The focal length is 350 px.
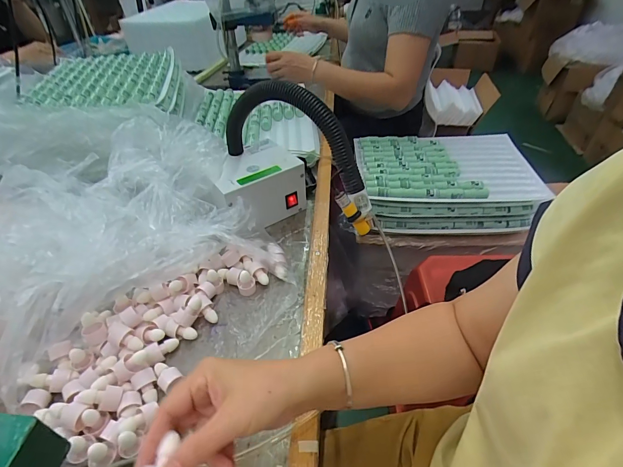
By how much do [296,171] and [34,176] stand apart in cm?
38.6

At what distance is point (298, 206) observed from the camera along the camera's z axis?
26.33 inches

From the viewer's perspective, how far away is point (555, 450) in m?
0.190

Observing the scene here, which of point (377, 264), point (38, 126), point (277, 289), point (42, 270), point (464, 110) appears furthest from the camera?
point (464, 110)

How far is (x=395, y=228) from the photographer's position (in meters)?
0.900

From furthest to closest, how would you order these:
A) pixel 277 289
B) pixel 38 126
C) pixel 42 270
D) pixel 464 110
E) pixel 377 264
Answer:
pixel 464 110
pixel 377 264
pixel 38 126
pixel 277 289
pixel 42 270

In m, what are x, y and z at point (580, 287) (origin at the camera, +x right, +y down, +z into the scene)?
(0.160, 0.032, 0.206)

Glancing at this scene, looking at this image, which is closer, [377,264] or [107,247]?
[107,247]

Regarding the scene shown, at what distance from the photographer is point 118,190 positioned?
52.1 cm

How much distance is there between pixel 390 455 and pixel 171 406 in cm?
29.0

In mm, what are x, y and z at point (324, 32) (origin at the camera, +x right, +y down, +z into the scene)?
(56, -885, 1519)

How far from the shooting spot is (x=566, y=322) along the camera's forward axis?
0.677 feet

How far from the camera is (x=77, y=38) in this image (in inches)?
48.18

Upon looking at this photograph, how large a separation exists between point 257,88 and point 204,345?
1.213 feet

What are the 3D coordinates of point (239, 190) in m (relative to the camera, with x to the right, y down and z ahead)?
(-0.116, -0.069, 0.555)

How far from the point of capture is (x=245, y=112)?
1.794ft

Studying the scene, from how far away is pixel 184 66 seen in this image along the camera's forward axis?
132.7cm

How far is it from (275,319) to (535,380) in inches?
13.10

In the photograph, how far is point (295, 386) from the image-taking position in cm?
27.8

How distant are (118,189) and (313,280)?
0.324 meters

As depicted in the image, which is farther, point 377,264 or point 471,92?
point 471,92

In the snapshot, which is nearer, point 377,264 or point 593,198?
point 593,198

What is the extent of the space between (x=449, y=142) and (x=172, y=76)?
2.576ft
